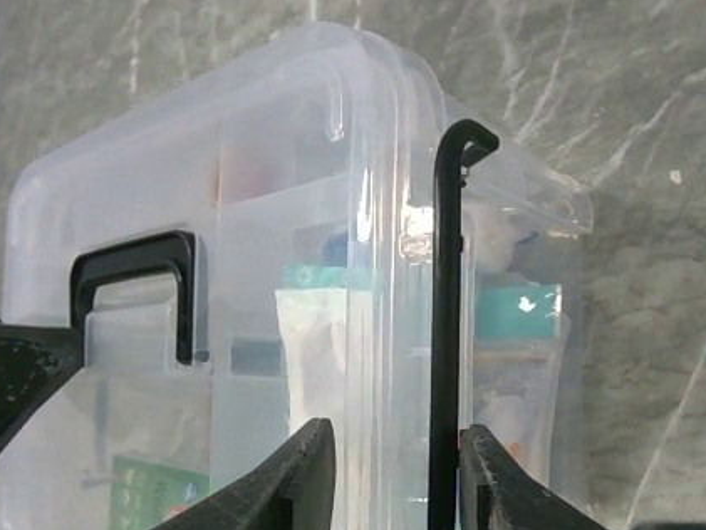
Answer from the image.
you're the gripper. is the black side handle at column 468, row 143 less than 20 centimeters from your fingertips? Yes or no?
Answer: yes
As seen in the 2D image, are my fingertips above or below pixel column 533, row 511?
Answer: above
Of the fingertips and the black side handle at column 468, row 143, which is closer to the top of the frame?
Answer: the black side handle at column 468, row 143
